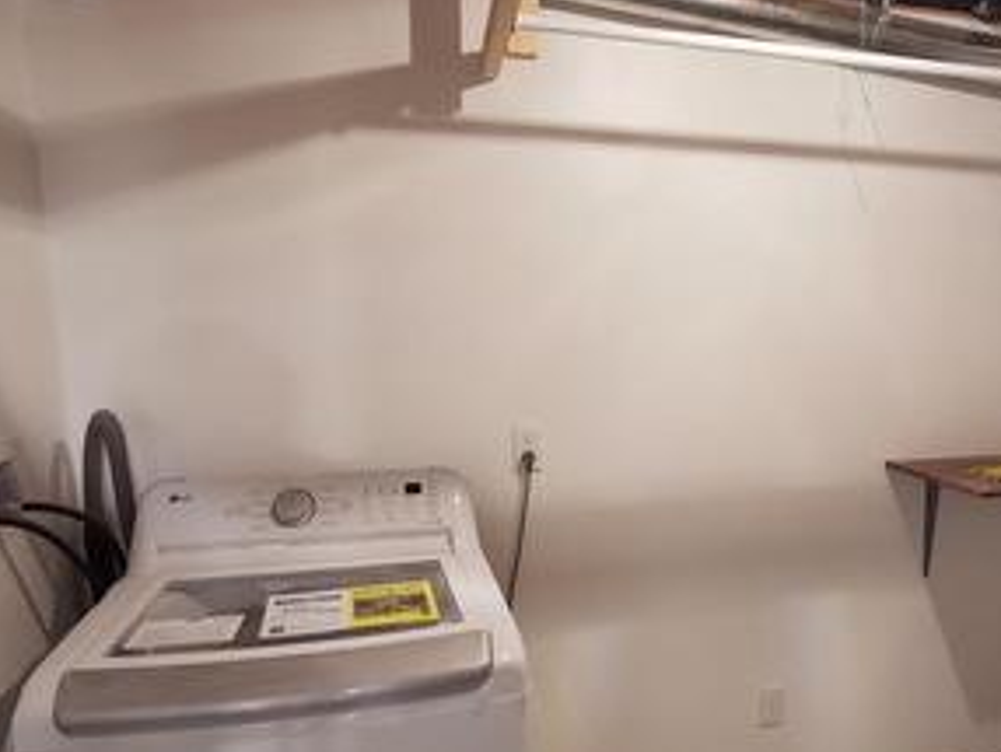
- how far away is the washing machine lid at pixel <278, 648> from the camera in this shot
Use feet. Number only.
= 4.2
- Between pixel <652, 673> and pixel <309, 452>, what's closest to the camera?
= pixel <309, 452>
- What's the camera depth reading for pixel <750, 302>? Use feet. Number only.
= 6.7
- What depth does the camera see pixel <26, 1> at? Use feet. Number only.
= 5.3
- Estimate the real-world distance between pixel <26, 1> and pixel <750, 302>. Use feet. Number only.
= 4.7
